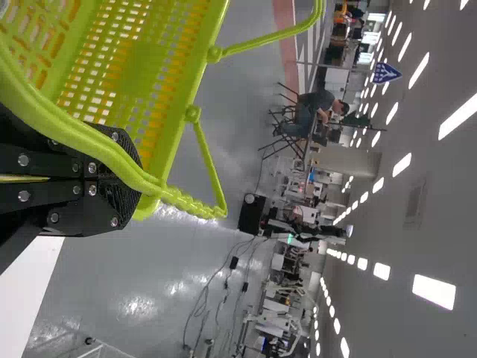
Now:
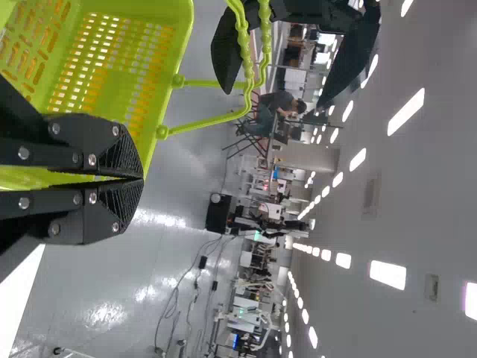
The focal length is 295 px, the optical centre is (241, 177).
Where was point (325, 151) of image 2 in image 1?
[365, 155]
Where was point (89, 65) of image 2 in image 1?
[113, 36]
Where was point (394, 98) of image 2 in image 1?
[447, 99]
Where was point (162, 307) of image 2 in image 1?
[191, 305]
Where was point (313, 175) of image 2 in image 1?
[351, 180]
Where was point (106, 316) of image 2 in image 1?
[137, 310]
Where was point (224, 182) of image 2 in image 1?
[259, 183]
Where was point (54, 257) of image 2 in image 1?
[89, 249]
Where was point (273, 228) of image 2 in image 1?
[308, 233]
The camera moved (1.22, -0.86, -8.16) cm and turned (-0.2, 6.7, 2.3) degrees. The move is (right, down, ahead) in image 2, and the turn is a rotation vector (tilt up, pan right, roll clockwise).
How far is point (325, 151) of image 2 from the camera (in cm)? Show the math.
In image 1: (365, 155)
Lens distortion: small
With the camera's turn undone = (365, 155) rotated by (0.2, -6.7, -2.3) degrees = (325, 151)
Shift in x = 325 - 325 = 0 px, too small to triangulate
Depth ≈ 790.9 cm
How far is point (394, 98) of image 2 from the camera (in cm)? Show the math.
In image 1: (447, 99)
Lens distortion: small
With the camera's turn undone = (447, 99) rotated by (0.2, -6.7, -2.3) degrees = (397, 96)
Shift in x = 397 - 394 = 3 px, too small to triangulate
Depth ≈ 519.5 cm
